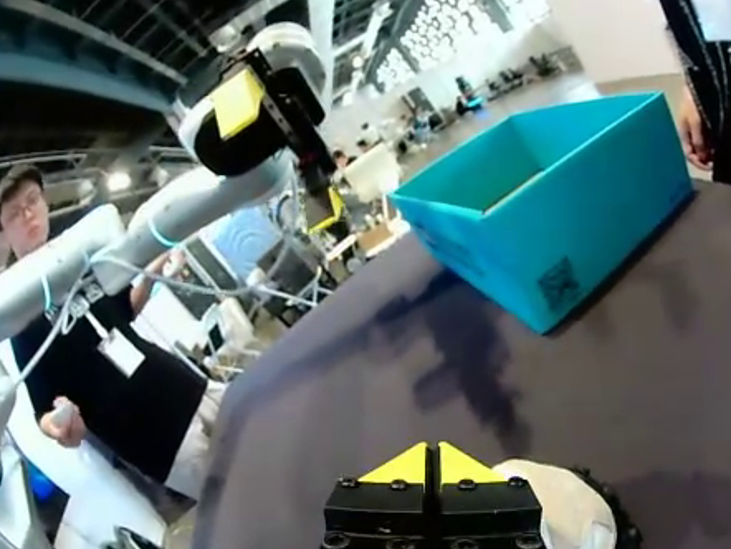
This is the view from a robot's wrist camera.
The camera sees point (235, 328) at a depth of 392.8 centimetres.
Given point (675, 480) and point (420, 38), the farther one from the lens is point (420, 38).
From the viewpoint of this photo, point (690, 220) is 26.5 centimetres away.
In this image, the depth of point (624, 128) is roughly 25.5 centimetres.
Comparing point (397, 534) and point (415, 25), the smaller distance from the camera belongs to point (397, 534).
